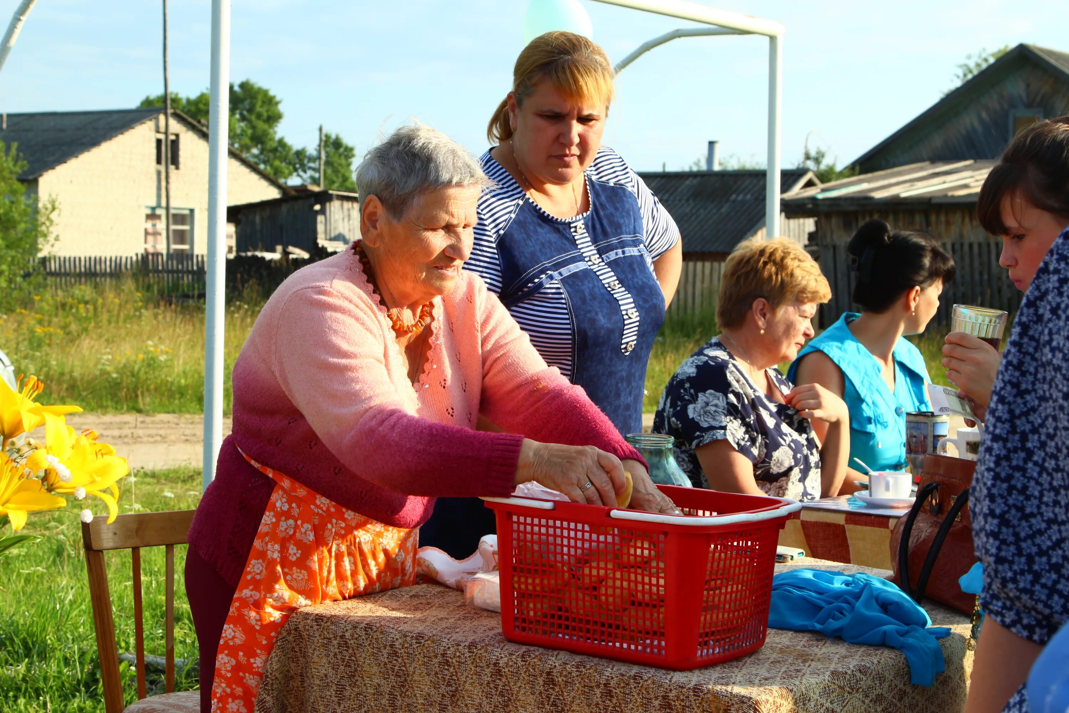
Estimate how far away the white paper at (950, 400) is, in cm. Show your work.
Endpoints: (927, 384), (979, 421)
Physical size: about 15.2 cm
Size in the image = sqrt((979 - 927)^2 + (421 - 384)^2) = 64 px
Focal length: about 1020 px
Distance = focal length * physical size / size in the image = 1020 * 15.2 / 64 = 242.2 cm
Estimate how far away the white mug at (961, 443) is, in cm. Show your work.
Endpoints: (937, 444), (979, 444)
Physical size: about 13.1 cm
Size in the image = 979 - 937 = 42 px
Distance = focal length * physical size / size in the image = 1020 * 13.1 / 42 = 318.1 cm
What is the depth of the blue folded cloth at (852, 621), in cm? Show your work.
Endpoints: (771, 585), (943, 654)
Physical size: about 34.3 cm
Size in the image = sqrt((943 - 771)^2 + (654 - 585)^2) = 185 px
Distance = focal length * physical size / size in the image = 1020 * 34.3 / 185 = 189.1 cm
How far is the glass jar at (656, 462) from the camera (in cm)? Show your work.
Endpoints: (625, 435), (692, 485)
Physical size: about 18.2 cm
Size in the image = sqrt((692 - 625)^2 + (485 - 435)^2) = 84 px
Distance = focal length * physical size / size in the image = 1020 * 18.2 / 84 = 221.0 cm
